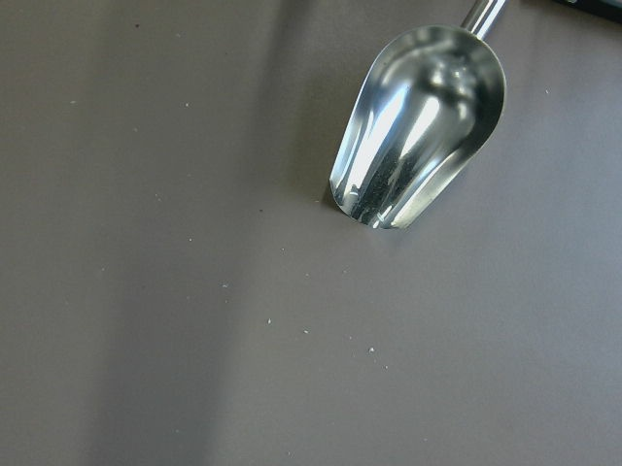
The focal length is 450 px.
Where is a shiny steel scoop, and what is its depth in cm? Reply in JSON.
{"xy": [429, 106], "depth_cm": 32.9}
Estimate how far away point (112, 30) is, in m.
0.34
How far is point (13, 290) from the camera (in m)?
0.33
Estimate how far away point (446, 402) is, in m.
0.35
